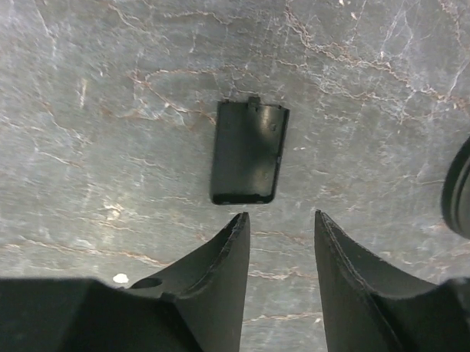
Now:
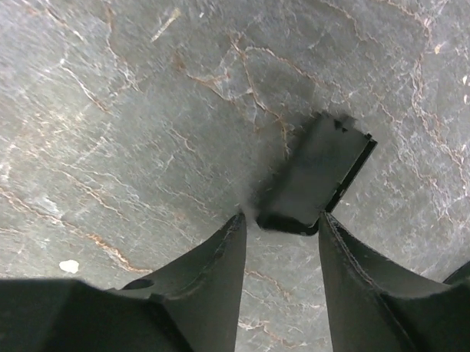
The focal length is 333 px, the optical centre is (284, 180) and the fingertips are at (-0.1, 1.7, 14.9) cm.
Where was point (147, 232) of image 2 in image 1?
[158, 235]
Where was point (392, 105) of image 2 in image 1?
[287, 56]
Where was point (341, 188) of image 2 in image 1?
[279, 153]
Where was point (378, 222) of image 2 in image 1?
[342, 150]
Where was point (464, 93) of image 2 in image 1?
[349, 12]
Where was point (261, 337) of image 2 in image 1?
[300, 281]
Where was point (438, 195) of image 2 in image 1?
[385, 103]
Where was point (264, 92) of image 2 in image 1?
[178, 100]
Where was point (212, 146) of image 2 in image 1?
[165, 155]
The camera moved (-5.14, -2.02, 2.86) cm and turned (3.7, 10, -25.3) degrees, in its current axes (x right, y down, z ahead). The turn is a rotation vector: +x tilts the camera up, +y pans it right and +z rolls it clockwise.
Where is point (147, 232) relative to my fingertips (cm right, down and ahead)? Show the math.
Same point in image 1: (158, 235)
Lens distortion: small
Without the rotation = (158, 235) rotated by (-3.7, -10, 25.3) degrees = (69, 184)
Shift in x = 69 - 147 = -78 px
Pixels from centre = 69 - 284 = -215 px
Depth = (focal length * move right - pixels from centre * move ahead) / shift = (333 * (-5.14) - (-215) * 2.86) / (-78) = (-1711.62 - (-614.9)) / (-78) = -1096.72 / (-78) = 14.1 cm
Right of the camera = (x - centre x) * depth / focal length = (147 - 284) * 14.1 / 333 = -5.8 cm
Down from the camera = (y - centre y) * depth / focal length = (232 - 180) * 14.1 / 333 = 2.2 cm
From the fingertips = (right, down, depth) - fingertips = (-5.8, 2.2, 14.1) - (-0.1, 1.7, 14.9) = (-5.7, 0.5, -0.8) cm
Is that point where the fingertips would close? no
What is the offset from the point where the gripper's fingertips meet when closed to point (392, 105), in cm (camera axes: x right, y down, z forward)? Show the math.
Same point in image 1: (287, 56)
Lens distortion: small
Without the rotation = (287, 56) rotated by (-3.7, -10, 25.3) degrees = (278, 80)
Shift in x = 278 - 392 = -114 px
Pixels from centre = 278 - 284 = -6 px
Depth = (focal length * move right - pixels from centre * move ahead) / shift = (333 * (-5.14) - (-6) * 2.86) / (-114) = (-1711.62 - (-17.16)) / (-114) = -1694.46 / (-114) = 14.9 cm
Right of the camera = (x - centre x) * depth / focal length = (392 - 284) * 14.9 / 333 = 4.8 cm
Down from the camera = (y - centre y) * depth / focal length = (105 - 180) * 14.9 / 333 = -3.4 cm
From the fingertips = (right, down, depth) - fingertips = (4.8, -3.4, 14.9) - (-0.1, 1.7, 14.9) = (4.9, -5.1, 0.0) cm
Is that point where the fingertips would close? no
